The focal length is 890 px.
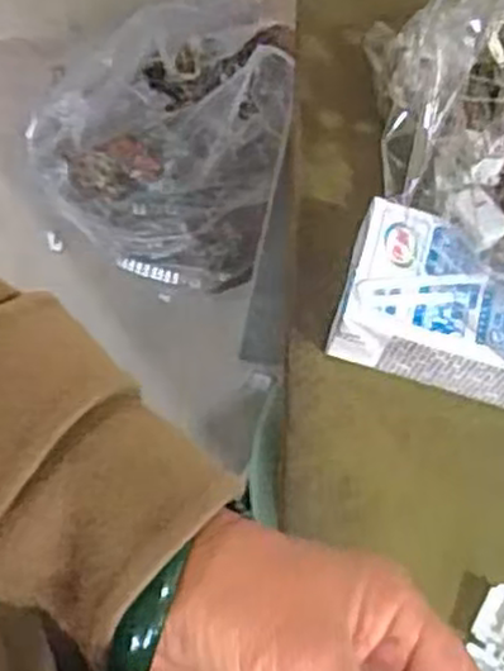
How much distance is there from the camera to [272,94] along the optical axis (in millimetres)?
1204

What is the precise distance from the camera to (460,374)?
389mm

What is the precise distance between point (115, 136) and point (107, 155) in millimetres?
25

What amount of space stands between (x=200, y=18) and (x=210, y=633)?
1025mm

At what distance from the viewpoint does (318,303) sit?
0.43m

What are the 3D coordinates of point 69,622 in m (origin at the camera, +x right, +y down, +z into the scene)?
(-0.057, 0.089, 0.271)

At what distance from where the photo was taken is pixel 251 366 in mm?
1167

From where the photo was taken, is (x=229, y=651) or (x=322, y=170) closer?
(x=229, y=651)

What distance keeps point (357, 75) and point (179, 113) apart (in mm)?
681

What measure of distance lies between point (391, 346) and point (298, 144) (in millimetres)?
130

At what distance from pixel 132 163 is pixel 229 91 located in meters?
0.16

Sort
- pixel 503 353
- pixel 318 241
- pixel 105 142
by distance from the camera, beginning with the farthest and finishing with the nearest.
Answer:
pixel 105 142
pixel 318 241
pixel 503 353

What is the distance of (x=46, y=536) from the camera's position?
0.859 feet

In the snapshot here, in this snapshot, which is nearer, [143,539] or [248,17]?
[143,539]

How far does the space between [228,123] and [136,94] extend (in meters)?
0.13

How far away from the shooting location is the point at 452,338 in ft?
1.24

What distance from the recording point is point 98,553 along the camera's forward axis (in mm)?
250

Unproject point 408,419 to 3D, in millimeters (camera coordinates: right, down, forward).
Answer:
(71, 38, 401)

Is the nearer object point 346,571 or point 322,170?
point 346,571

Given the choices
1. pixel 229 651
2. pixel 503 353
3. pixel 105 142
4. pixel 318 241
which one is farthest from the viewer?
pixel 105 142

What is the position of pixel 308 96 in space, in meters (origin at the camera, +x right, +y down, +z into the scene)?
(0.029, -0.122, 0.469)

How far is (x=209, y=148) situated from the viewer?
3.706 feet

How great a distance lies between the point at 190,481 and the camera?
10.26 inches
